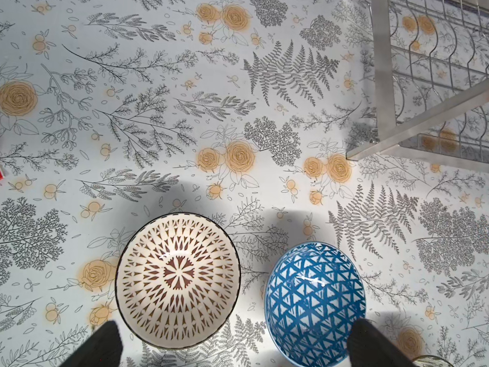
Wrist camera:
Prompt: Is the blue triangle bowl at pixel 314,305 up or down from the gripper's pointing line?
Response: down

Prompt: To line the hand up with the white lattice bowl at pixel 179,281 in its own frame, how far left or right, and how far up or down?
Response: 5.7 cm to the left / 13.2 cm down

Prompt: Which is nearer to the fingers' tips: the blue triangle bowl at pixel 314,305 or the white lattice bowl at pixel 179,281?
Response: the white lattice bowl

